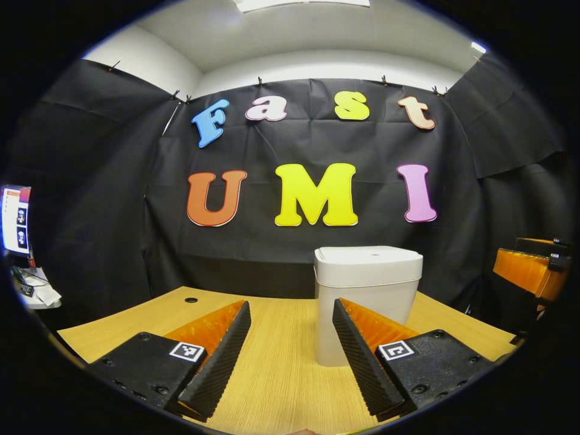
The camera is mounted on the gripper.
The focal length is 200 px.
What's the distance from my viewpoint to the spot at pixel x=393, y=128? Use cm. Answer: 72.7 centimetres
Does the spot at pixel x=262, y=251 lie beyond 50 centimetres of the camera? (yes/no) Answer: yes
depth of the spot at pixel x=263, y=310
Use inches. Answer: 21.7 inches
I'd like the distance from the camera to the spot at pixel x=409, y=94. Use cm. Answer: 69.4 centimetres
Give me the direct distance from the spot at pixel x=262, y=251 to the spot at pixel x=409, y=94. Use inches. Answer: 46.7 inches
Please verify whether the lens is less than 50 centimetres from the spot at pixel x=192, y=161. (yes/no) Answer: no
